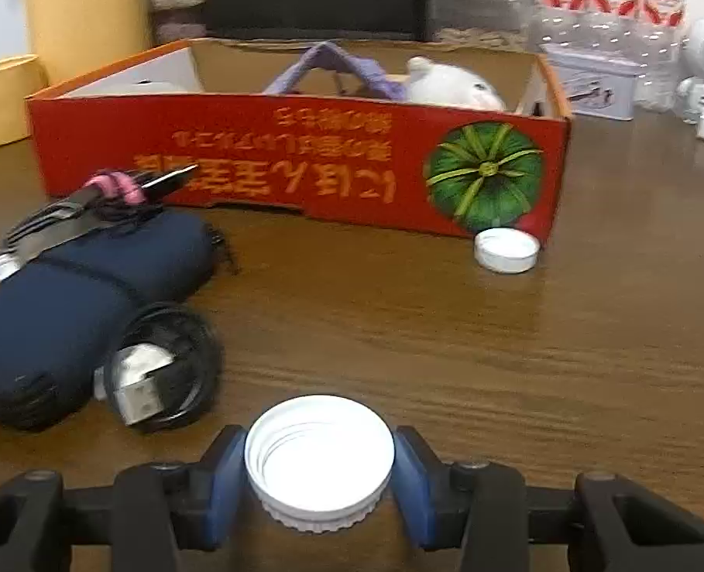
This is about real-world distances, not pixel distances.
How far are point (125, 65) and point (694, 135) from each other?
0.56 m

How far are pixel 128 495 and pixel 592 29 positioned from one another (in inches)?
26.62

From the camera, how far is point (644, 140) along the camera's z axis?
492 mm

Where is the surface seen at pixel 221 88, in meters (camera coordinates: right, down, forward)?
(-0.123, -0.189, 0.519)

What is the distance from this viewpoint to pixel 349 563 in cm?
14.1

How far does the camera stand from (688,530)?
68mm

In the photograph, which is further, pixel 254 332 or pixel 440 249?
pixel 440 249

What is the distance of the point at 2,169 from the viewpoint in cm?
41.6

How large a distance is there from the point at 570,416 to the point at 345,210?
0.545 ft

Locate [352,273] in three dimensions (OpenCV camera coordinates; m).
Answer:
(0.000, -0.006, 0.268)

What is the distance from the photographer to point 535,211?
0.28 metres

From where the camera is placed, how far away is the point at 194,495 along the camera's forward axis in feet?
0.30

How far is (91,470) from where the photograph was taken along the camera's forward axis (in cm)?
16.4

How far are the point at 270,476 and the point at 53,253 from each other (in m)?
0.16

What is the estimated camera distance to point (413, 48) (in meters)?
0.46

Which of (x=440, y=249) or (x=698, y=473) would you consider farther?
(x=440, y=249)

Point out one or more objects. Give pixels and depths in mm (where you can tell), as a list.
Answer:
- black USB cable (162, 378)
- navy pouch (69, 316): 193 mm
- white bottle cap (321, 463): 135 mm
- white plush (452, 83): 318 mm

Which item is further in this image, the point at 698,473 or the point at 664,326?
the point at 664,326
